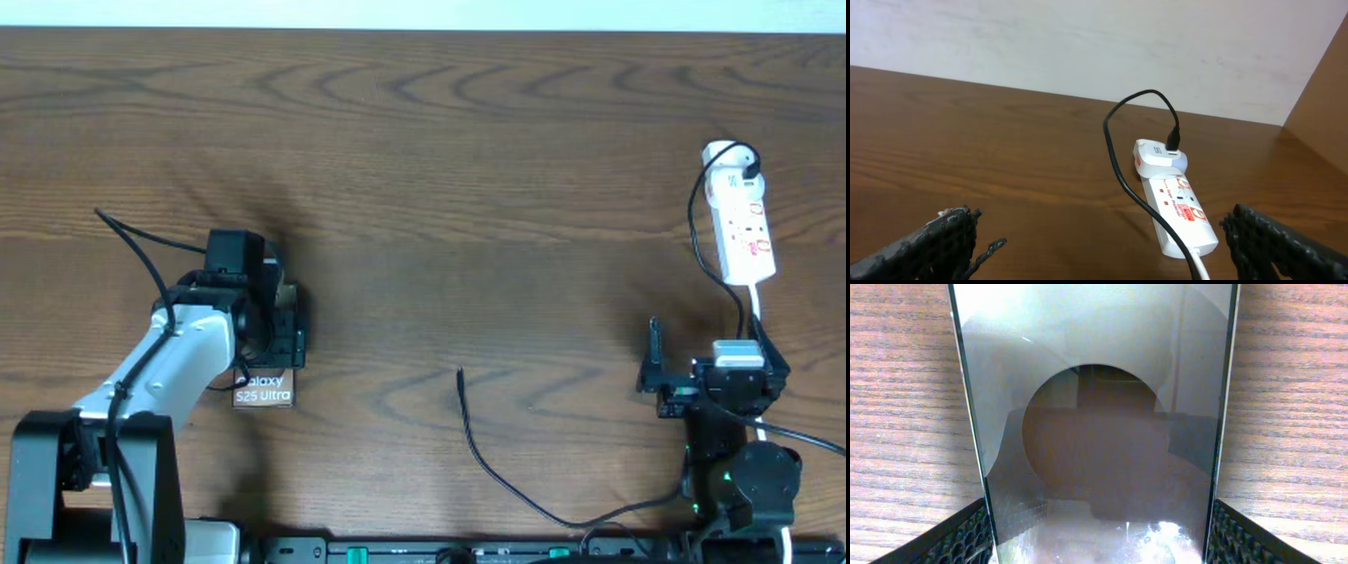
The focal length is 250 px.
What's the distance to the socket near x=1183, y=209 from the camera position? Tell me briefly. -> Somewhere near 30.9 centimetres.
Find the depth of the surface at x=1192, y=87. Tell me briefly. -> About 61.8 centimetres from the camera.
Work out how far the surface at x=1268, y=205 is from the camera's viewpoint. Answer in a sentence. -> I'd say 38.7 centimetres.
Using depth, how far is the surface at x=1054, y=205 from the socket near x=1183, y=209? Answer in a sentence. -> I get 15.9 centimetres.
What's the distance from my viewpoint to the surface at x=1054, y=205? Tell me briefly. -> Roughly 31.2 centimetres from the viewpoint.
